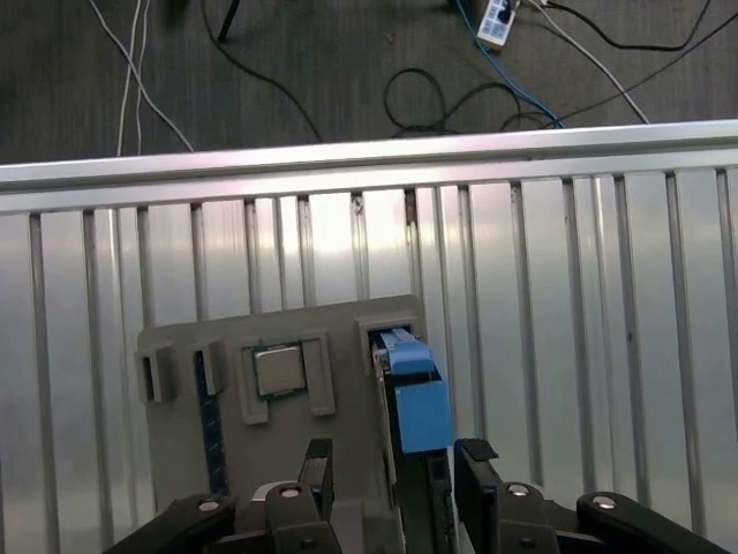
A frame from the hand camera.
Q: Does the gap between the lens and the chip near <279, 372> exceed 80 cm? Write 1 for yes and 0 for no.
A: 0
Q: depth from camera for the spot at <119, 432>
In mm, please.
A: I'd estimate 335 mm.
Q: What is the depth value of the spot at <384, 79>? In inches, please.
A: Somewhere near 46.9 in.
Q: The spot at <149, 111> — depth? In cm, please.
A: Approximately 118.1 cm.
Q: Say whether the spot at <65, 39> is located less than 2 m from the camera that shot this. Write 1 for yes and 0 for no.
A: 1
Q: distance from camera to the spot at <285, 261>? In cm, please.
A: About 33.9 cm.
